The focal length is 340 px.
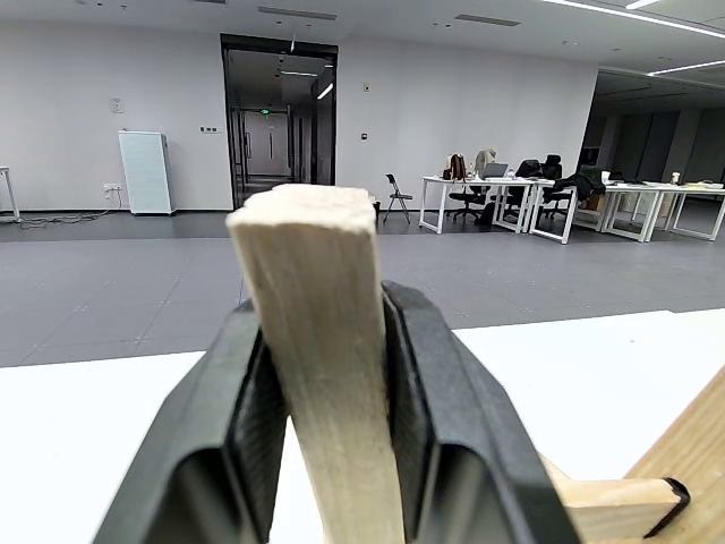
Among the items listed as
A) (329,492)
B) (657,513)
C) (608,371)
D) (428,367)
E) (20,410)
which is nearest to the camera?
(428,367)

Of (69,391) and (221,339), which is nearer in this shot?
(221,339)

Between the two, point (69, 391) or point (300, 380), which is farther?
point (69, 391)

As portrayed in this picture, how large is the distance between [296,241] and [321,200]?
14mm

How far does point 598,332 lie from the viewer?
0.50 metres

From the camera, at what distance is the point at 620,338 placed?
19.18 inches

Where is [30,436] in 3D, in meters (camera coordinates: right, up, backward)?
(-0.276, -0.129, -0.286)

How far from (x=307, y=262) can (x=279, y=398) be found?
3.3cm

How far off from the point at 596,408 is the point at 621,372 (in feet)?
0.32

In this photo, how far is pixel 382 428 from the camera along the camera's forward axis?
0.08 metres

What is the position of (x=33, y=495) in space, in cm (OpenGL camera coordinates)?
(-23.1, -15.1, -23.9)

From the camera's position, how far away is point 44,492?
0.797 feet

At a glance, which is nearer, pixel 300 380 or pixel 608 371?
pixel 300 380

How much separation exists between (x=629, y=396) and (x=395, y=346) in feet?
1.43

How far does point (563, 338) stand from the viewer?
18.86 inches

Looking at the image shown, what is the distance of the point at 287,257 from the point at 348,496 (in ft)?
0.23

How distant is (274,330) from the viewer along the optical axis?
0.07m

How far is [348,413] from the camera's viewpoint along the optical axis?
0.253ft

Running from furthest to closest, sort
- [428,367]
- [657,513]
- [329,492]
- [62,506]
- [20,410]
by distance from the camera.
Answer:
[20,410]
[62,506]
[657,513]
[329,492]
[428,367]

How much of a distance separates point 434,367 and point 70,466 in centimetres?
33.6

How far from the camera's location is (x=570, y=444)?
1.010 ft

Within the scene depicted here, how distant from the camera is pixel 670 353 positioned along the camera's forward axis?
458 millimetres

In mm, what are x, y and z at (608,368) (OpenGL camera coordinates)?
(308, -103, -420)
